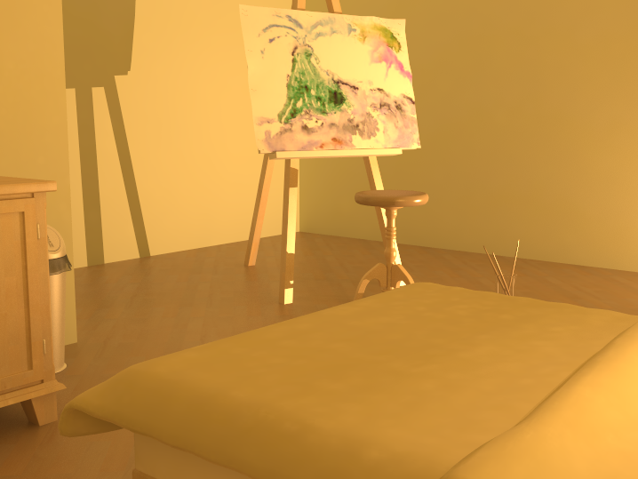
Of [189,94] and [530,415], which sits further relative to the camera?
[189,94]

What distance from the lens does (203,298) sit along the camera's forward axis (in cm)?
398

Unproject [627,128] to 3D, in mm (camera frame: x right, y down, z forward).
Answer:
(1804, -649, 4635)

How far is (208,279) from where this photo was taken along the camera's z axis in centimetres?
444

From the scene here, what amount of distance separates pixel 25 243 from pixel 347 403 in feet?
4.20

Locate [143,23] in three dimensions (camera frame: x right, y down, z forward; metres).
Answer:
(-1.11, -1.37, 4.97)

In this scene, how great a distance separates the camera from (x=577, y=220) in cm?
489

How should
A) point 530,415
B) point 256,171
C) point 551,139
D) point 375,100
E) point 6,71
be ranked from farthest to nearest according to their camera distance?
point 256,171
point 551,139
point 375,100
point 6,71
point 530,415

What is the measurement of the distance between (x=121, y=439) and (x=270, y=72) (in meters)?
2.15

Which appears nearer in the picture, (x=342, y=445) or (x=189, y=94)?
(x=342, y=445)

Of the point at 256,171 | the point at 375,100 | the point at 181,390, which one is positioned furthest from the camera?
the point at 256,171

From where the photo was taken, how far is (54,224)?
3.05 m

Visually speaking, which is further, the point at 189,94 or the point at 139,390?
the point at 189,94

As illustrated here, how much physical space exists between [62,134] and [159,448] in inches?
73.6

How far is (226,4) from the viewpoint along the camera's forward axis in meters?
5.50

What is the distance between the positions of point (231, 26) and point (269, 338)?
13.9 feet

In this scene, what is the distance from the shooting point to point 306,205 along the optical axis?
20.6ft

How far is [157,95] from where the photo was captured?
512 cm

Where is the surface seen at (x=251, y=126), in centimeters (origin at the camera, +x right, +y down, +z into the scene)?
(-50, -83, 581)

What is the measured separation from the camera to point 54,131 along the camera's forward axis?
9.88 feet

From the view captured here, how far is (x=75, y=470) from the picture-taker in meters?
2.02

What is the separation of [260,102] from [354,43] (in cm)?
71

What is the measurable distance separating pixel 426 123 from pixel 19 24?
126 inches
